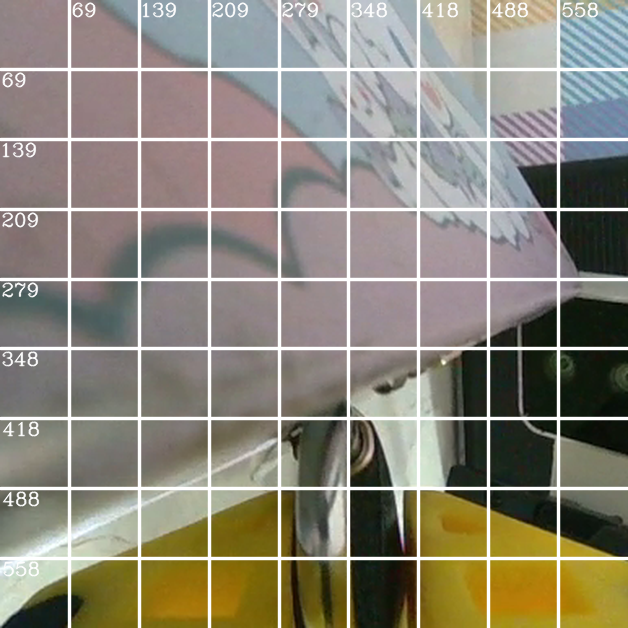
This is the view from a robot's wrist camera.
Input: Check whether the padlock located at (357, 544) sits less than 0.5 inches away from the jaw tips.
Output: No.
